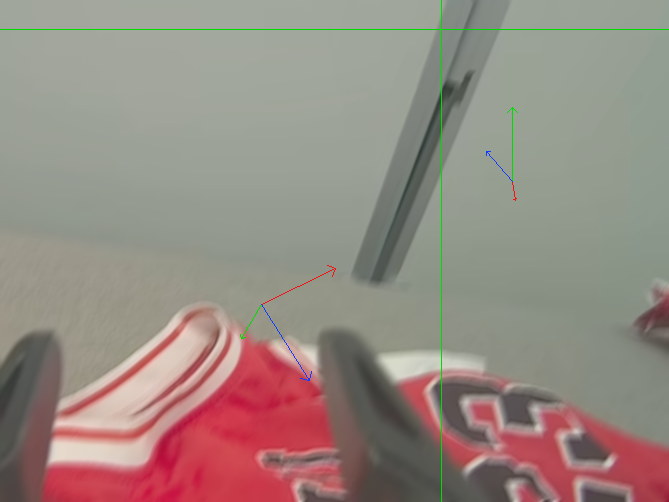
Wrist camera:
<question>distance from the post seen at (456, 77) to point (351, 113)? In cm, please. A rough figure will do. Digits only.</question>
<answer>12</answer>
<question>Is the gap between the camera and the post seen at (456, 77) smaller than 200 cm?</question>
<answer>Yes.</answer>
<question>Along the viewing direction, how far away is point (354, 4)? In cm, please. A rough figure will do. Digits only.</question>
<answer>71</answer>
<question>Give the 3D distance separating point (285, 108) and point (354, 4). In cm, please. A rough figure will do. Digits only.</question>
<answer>13</answer>
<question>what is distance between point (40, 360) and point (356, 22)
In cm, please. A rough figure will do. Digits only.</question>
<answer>68</answer>
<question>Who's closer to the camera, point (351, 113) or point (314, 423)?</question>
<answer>point (314, 423)</answer>
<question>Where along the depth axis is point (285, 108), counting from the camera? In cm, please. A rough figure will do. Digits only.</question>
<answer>74</answer>
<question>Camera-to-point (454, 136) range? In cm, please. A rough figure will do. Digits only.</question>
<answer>82</answer>
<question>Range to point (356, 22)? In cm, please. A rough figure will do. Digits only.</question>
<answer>72</answer>
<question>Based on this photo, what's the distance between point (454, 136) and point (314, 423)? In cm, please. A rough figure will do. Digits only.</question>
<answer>60</answer>
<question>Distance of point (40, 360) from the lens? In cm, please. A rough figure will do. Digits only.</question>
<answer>9</answer>
